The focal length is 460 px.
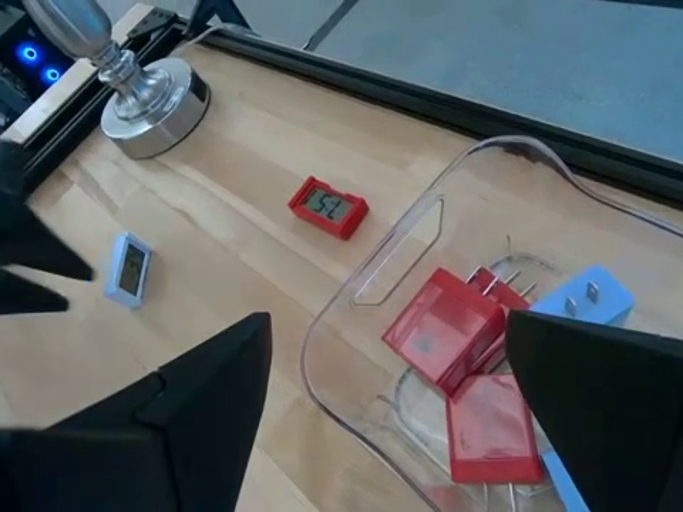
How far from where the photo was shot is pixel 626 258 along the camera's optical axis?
0.29 m

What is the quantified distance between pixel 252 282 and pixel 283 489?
16.3 cm

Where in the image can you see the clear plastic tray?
[467,256]

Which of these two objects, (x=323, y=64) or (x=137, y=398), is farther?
(x=323, y=64)

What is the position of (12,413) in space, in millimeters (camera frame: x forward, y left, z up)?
(422, 298, -142)

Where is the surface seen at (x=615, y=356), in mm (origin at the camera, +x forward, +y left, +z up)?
(72, -43, -16)

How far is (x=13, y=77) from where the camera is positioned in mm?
2088

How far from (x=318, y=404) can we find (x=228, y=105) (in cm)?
35.5

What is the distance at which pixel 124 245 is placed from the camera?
1.393ft

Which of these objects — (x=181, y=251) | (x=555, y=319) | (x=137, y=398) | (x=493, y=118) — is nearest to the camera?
(x=137, y=398)

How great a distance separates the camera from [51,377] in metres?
0.42

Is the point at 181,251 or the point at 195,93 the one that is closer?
the point at 181,251

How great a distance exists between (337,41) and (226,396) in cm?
206.0

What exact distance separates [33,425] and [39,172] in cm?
33.3

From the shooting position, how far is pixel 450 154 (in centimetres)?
37.8

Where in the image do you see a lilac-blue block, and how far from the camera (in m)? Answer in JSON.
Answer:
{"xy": [588, 302], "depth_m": 0.230}

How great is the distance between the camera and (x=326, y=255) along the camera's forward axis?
1.235 ft

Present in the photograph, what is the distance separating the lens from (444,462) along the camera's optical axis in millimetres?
274

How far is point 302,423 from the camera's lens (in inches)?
12.52
